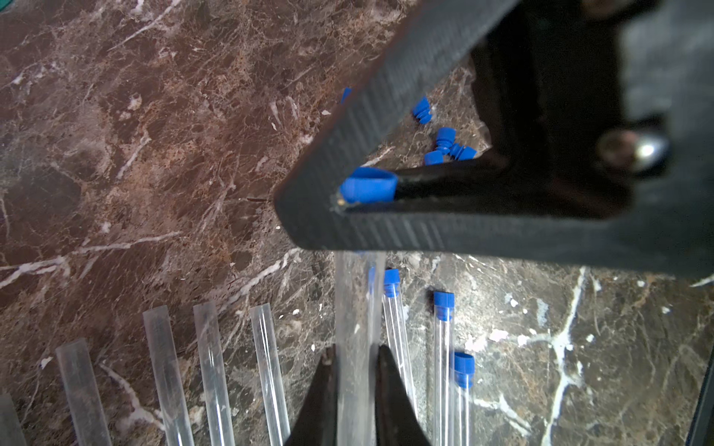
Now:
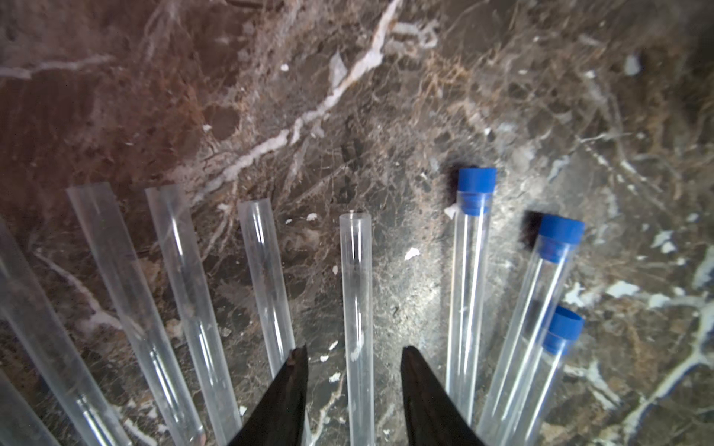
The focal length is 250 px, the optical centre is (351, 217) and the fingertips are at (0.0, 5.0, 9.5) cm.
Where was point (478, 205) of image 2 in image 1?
[392, 290]
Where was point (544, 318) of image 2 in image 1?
[450, 361]
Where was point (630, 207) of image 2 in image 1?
[483, 281]
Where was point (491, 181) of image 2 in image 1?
[396, 275]
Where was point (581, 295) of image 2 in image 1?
[474, 343]
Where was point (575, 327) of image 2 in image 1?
[470, 363]
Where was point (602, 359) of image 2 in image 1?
[505, 392]
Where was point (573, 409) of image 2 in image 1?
[501, 441]
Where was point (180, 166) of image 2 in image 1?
[213, 289]
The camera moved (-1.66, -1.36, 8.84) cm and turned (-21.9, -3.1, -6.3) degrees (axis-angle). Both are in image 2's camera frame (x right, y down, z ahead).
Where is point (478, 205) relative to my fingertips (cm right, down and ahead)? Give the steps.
Match in image 1: (392, 290)
Lens distortion: small
Without the rotation = (392, 290) rotated by (21.9, 3.1, 6.3) degrees = (401, 197)
Shift in x = 401 - 478 = -77 px
Pixels from centre = 401 - 351 = 50 px
Depth = (focal length * move right - pixels from centre * move ahead) / shift = (250 * (-1.66) - 50 * 8.84) / (-77) = (-415 - 442) / (-77) = -857 / (-77) = 11.1 cm
Right of the camera = (x - centre x) * depth / focal length = (478 - 351) * 11.1 / 250 = 5.6 cm
Down from the camera = (y - centre y) * depth / focal length = (205 - 217) * 11.1 / 250 = -0.5 cm
Offset = (right, down, depth) - fingertips = (5.6, -0.5, 11.1) - (0.0, 5.0, 9.5) = (5.6, -5.5, 1.6) cm
Is that point where the fingertips would close? no
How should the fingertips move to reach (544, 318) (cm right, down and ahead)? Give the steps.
Match in image 1: (450, 361)
Lens distortion: small
Without the rotation = (450, 361) rotated by (21.9, 3.1, 6.3) degrees = (442, 263)
Shift in x = 442 - 544 = -102 px
Pixels from centre = 442 - 351 = 91 px
Depth = (focal length * move right - pixels from centre * move ahead) / shift = (250 * (-1.66) - 91 * 8.84) / (-102) = (-415 - 804.44) / (-102) = -1219.44 / (-102) = 12.0 cm
Right of the camera: about 9.3 cm
Down from the camera: about 4.6 cm
Offset = (right, down, depth) - fingertips = (9.3, 4.6, 12.0) - (0.0, 5.0, 9.5) = (9.3, -0.4, 2.5) cm
Is that point where the fingertips would close? no
